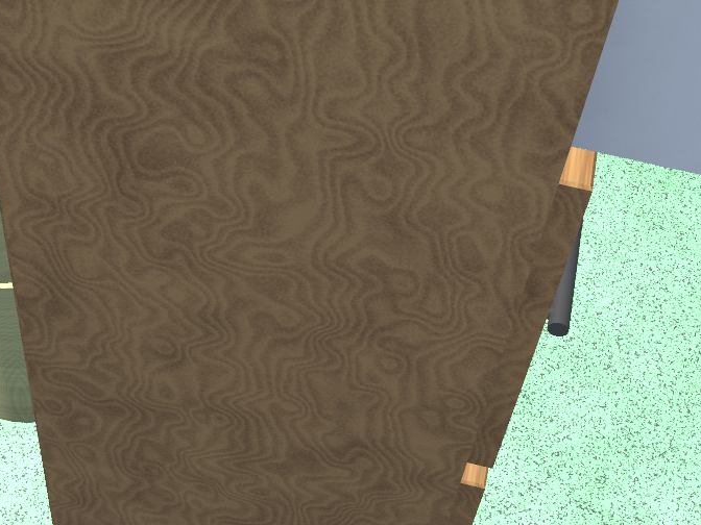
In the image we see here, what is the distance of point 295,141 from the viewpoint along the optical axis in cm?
34.6

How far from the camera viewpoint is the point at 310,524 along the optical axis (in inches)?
19.86

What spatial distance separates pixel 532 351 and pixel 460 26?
0.145 meters

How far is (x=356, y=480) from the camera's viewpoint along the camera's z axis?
0.472m

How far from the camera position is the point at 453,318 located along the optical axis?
0.389 meters

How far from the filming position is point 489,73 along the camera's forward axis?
315 mm

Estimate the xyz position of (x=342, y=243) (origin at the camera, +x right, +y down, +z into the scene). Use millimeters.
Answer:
(-2, -6, 374)

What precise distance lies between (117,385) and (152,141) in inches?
5.12

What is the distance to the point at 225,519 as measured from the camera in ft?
1.693

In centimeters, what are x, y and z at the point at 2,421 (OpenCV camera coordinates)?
(-18.3, 8.4, 67.2)

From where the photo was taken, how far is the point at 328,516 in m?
0.497

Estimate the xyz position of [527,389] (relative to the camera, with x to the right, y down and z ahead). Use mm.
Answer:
(99, 71, 719)

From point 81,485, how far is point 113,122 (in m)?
0.215

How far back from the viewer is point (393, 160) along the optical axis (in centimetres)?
34.4

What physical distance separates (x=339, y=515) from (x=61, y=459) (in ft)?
0.372

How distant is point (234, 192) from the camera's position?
0.367 metres
